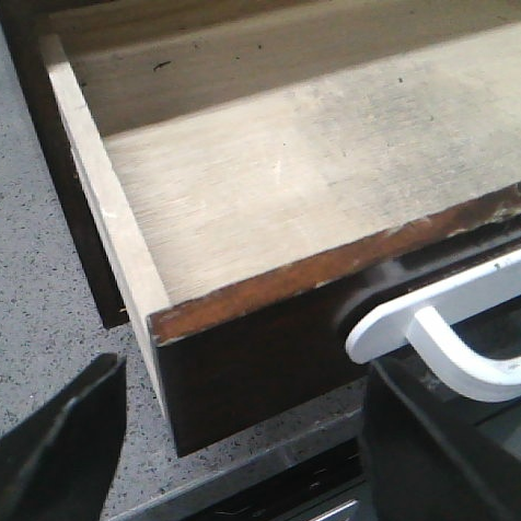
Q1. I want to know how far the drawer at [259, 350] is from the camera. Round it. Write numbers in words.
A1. Six inches

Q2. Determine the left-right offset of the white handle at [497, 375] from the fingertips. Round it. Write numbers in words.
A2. Right: three inches

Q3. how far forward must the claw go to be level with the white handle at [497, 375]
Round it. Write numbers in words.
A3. One inch

